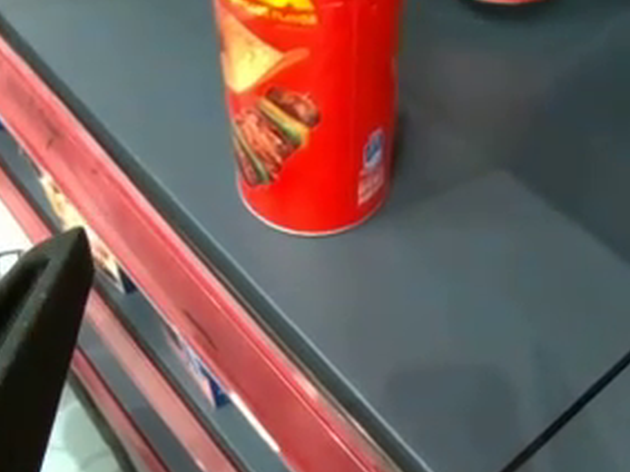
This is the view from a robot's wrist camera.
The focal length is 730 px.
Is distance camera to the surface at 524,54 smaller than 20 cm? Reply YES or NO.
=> NO
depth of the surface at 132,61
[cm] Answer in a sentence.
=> The camera depth at the surface at 132,61 is 39.3 cm.
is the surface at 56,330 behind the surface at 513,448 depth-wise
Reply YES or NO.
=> NO
